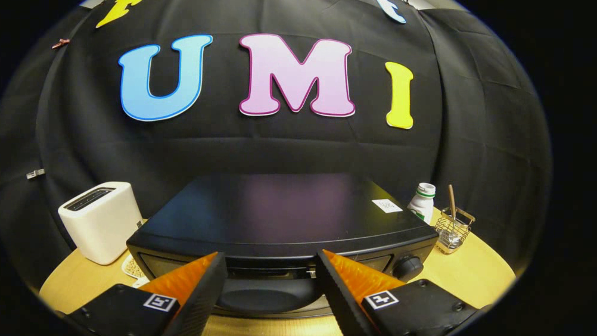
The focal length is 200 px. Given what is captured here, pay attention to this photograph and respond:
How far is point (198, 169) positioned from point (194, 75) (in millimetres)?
316

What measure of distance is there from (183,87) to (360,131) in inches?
22.42

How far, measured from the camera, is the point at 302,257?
5.32 inches

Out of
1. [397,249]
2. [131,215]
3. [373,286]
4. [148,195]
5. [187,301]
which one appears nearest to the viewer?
[187,301]

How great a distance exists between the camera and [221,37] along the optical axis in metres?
0.420

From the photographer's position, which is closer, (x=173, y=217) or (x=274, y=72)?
(x=173, y=217)

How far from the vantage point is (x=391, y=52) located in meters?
0.592

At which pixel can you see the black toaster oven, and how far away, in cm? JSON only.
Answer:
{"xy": [274, 211], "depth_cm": 20.2}

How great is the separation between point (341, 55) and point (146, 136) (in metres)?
0.677

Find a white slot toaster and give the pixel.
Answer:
(101,220)

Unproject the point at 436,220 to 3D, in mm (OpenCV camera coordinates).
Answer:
(434, 177, 471)

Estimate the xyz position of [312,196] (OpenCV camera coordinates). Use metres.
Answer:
(0.018, 0.042, 0.245)

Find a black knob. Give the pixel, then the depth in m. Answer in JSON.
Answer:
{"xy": [409, 267], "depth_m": 0.155}

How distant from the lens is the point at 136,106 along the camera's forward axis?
393 mm

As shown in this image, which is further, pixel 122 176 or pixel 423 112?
pixel 423 112

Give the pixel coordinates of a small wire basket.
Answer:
[453,229]

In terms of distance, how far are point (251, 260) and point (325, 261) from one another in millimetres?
55

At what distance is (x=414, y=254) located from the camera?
162mm

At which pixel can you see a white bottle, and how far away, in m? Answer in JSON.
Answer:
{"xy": [423, 200], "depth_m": 0.315}

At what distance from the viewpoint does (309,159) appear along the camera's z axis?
0.597 m

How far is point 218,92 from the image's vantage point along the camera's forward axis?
0.469m

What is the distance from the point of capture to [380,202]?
233 millimetres

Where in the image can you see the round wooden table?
[470,274]
